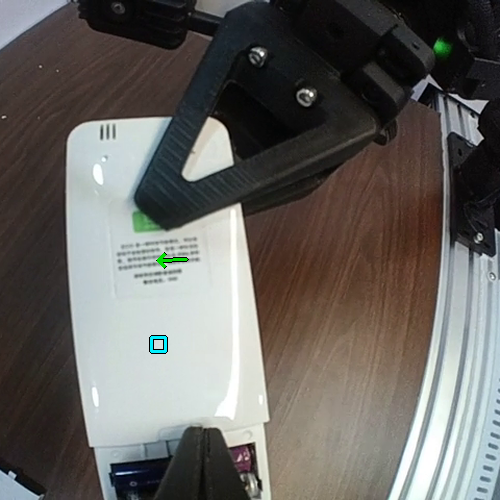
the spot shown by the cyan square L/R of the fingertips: Left
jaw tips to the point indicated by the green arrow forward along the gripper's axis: 1 inch
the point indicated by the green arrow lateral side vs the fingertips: Left
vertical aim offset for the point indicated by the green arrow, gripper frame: 2 inches up
